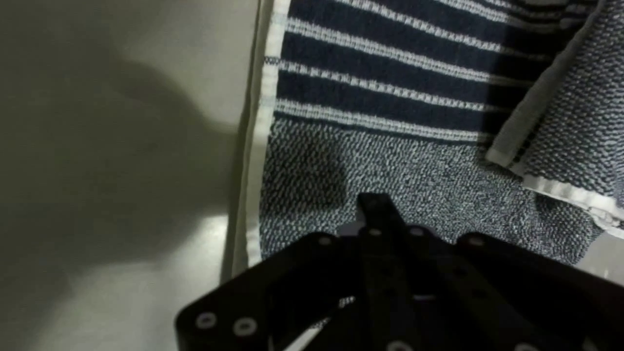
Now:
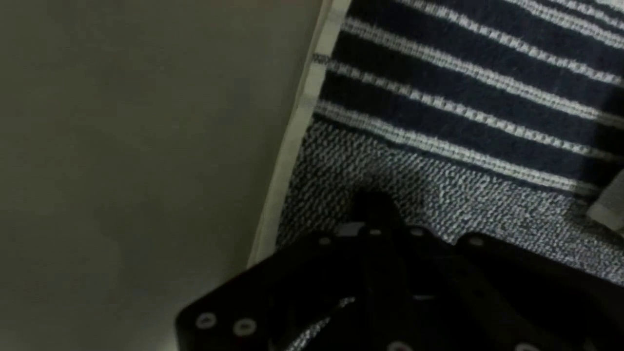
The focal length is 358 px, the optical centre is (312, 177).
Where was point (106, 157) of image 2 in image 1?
out of view
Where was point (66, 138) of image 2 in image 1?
out of view
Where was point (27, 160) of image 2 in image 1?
out of view
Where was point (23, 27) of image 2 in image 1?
out of view
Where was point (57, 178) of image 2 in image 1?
out of view
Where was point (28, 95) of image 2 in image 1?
out of view
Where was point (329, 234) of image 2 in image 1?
on the gripper
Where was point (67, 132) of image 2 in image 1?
out of view
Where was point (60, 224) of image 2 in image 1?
out of view
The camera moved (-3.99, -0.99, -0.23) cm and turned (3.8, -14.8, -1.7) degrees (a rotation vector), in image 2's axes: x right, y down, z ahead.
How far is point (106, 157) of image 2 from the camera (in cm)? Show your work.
Match in image 1: out of view, so can't triangulate
Estimated depth ≈ 14.9 cm
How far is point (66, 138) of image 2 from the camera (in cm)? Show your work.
Match in image 1: out of view, so can't triangulate
Estimated depth ≈ 14.5 cm
